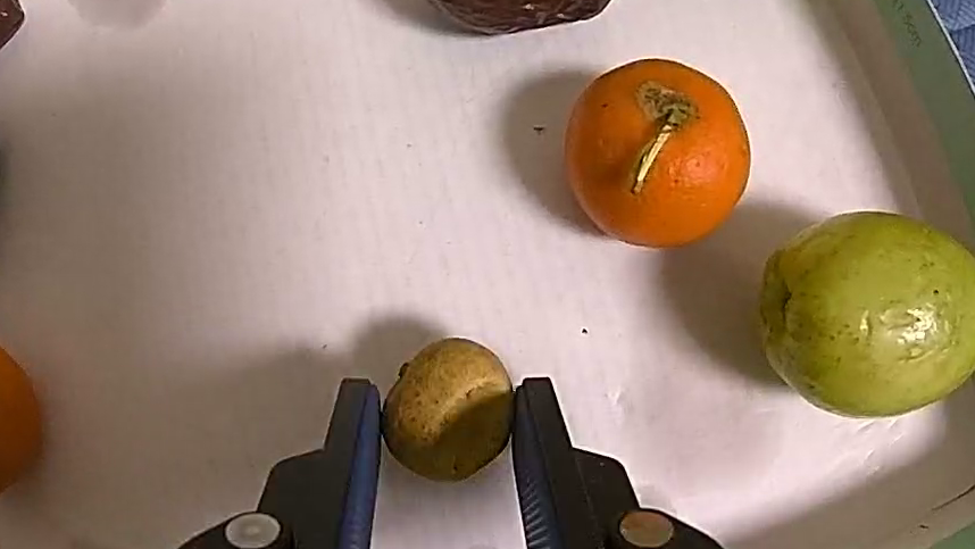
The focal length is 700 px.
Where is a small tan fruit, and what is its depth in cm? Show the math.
Location: (448, 409)
Opposite edges: (438, 480), (456, 337)
Span in pixels = sqrt((456 - 438)**2 + (480 - 337)**2) = 144 px
Physical span ~ 2.5 cm
Depth = focal length * physical span / span in pixels = 700 * 2.5 / 144 = 12.2 cm
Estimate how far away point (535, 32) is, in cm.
15.7
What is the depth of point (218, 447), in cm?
13.9
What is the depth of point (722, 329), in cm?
13.4
